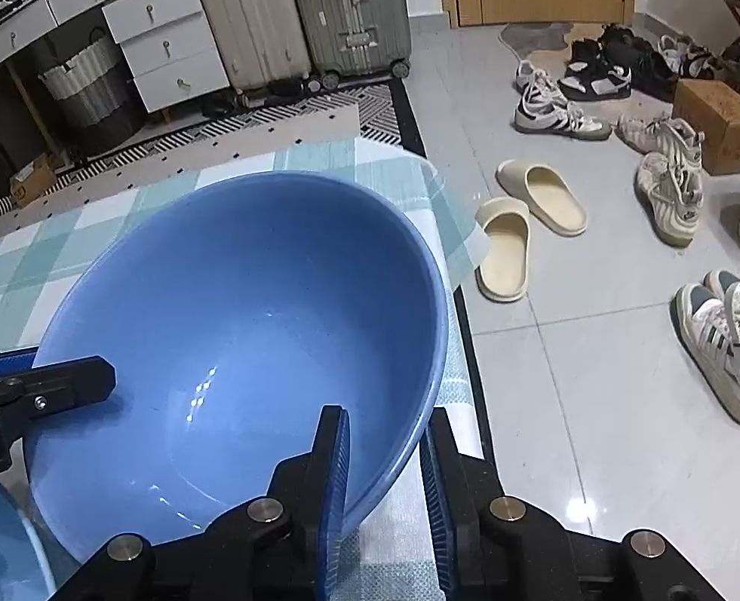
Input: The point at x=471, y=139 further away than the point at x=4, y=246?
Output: Yep.
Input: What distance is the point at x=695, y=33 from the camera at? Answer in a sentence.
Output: The camera's distance to the point at x=695, y=33 comes out to 1.64 meters.
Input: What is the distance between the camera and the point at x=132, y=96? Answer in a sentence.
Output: The point at x=132, y=96 has a depth from the camera of 1.85 meters.
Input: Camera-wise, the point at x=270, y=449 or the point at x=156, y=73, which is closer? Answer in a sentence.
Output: Looking at the point at x=270, y=449 and the point at x=156, y=73, what sits nearer the lens is the point at x=270, y=449.
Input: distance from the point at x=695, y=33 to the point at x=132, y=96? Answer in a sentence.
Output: The straight-line distance between the point at x=695, y=33 and the point at x=132, y=96 is 2.84 meters.
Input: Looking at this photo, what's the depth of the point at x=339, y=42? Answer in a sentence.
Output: In this image, the depth of the point at x=339, y=42 is roughly 1.54 meters.
